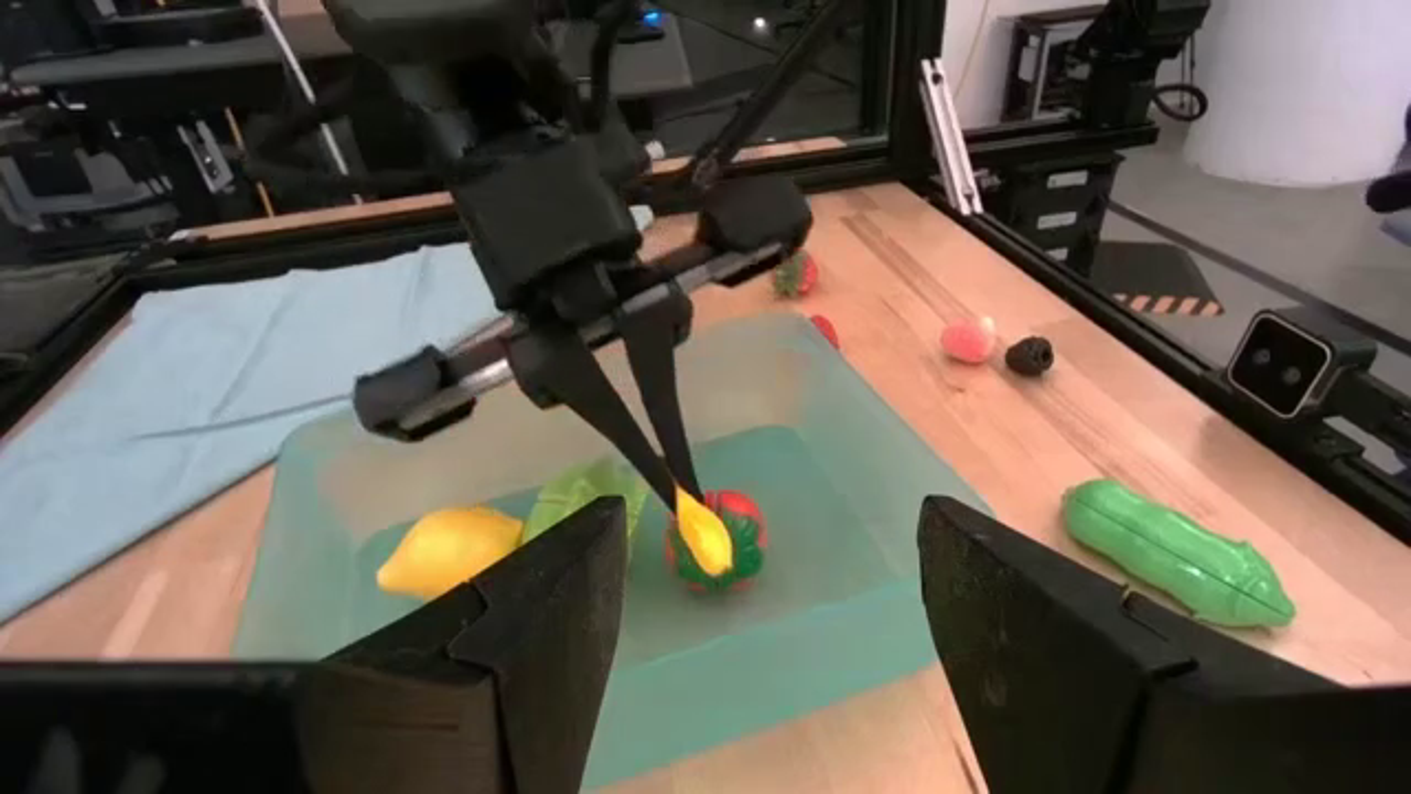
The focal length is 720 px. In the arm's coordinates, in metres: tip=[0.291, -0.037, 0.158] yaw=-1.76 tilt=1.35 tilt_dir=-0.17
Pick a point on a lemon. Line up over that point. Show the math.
Lemon: at (448, 548)
Where the gripper would land: below the image
Error right in the image ≈ -0.131 m
Error up in the image ≈ 0.135 m
Image right, in the arm's axes = (cos(yaw), sin(yaw)) = (cos(-1.76), sin(-1.76)) = (-0.188, -0.982)
Image up, in the arm's axes = (-sin(yaw), cos(yaw)) = (0.982, -0.188)
Move = error right × image right + error up × image up = -0.131 × (-0.188, -0.982) + 0.135 × (0.982, -0.188) = (0.157, 0.103) m
Target = tip + move = (0.291, -0.037) + (0.157, 0.103) = (0.448, 0.066) m
Distance to move = √(0.157² + 0.103²) = 0.188 m
Lined up to begin with (within 0.02 m)? 0.188 ≥ 0.02, so no
